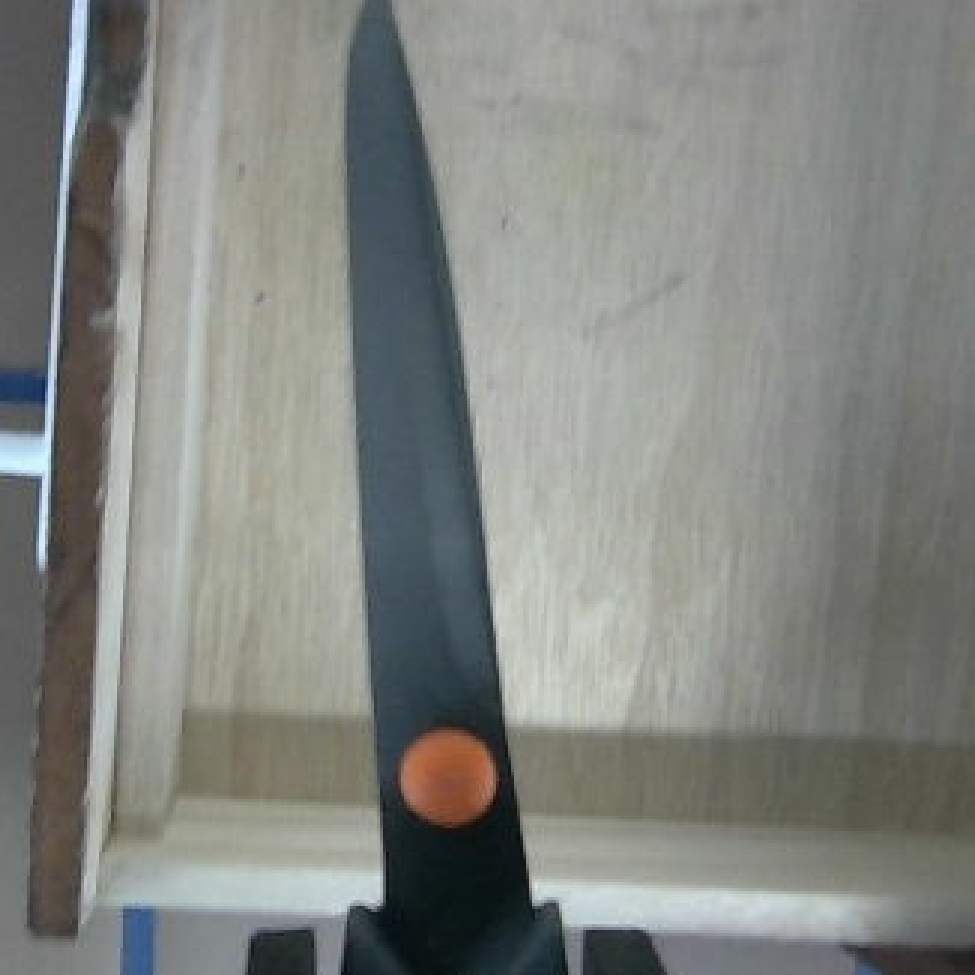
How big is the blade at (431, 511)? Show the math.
Real size ≈ 10.1 cm
Endpoints: (402, 51), (460, 952)
Size in the image = √((460 - 402)² + (952 - 51)²) = 903 px
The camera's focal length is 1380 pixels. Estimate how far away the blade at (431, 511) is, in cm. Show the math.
Distance from the camera = focal length × real size / size in the image = 1380 × 10.1 / 903 = 15.4 cm
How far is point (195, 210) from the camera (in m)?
0.269
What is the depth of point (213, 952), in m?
0.429
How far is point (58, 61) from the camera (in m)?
0.411
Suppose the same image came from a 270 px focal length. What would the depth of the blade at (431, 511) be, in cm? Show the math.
Distance from the camera = focal length × real size / size in the image = 270 × 10.1 / 903 = 3.0 cm
